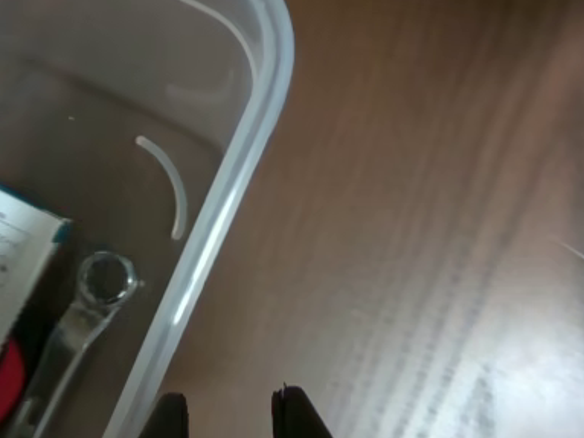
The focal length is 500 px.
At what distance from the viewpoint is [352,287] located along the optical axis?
7.09 inches

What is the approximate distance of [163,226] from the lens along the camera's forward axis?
169mm

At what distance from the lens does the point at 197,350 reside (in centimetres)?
17.2

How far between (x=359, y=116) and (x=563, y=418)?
0.13m

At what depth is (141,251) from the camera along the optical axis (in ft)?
0.55

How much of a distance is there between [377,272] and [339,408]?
0.165 ft

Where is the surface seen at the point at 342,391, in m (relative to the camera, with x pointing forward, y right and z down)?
(0.176, 0.018, 0.061)

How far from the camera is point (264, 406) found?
0.565ft

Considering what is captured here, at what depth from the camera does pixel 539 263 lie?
0.19 metres

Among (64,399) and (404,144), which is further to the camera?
(404,144)

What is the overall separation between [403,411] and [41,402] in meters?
0.12

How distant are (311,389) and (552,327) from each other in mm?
92

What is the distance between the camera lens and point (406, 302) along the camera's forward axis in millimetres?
182

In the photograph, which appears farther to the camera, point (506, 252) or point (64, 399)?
point (506, 252)

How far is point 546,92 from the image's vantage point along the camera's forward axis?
0.20 m

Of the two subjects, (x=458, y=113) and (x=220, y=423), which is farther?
(x=458, y=113)

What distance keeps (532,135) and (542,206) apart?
27 mm

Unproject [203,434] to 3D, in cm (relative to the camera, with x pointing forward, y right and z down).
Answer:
(16.9, -3.1, 7.6)

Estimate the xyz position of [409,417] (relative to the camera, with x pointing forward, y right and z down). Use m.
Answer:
(0.178, 0.042, 0.071)

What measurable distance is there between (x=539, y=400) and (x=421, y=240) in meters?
0.07

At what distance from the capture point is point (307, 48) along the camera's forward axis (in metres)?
0.19
